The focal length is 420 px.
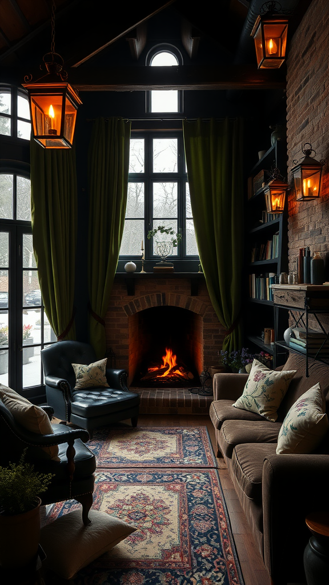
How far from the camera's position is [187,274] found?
5.38 metres

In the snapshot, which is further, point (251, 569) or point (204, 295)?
point (204, 295)

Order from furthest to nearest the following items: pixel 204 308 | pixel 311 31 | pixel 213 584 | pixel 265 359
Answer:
pixel 204 308
pixel 265 359
pixel 311 31
pixel 213 584

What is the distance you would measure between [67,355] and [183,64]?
4.00m

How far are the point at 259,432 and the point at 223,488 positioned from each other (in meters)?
0.62

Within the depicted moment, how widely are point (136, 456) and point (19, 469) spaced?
1.93 m

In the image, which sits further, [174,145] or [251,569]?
[174,145]

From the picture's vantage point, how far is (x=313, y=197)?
10.7ft

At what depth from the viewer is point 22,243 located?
496cm

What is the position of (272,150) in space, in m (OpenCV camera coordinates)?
(1.13, -1.49, 4.44)

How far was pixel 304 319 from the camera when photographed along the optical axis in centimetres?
382

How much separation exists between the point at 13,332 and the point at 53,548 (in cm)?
286

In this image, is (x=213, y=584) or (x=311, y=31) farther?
(x=311, y=31)

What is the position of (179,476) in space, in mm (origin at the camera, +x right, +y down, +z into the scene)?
(120, 1519, 3510)

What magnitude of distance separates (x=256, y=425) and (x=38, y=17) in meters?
4.68

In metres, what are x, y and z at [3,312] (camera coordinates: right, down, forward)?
(-1.81, 0.23, 4.76)

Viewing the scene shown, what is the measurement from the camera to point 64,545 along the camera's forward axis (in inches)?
94.5

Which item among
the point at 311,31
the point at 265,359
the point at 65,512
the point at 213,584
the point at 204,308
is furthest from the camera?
the point at 204,308

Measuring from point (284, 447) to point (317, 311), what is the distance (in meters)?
1.04

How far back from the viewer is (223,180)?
17.6 feet

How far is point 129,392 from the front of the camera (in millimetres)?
4742

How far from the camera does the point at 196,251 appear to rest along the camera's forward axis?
5.71m

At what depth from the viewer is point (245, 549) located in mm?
2518
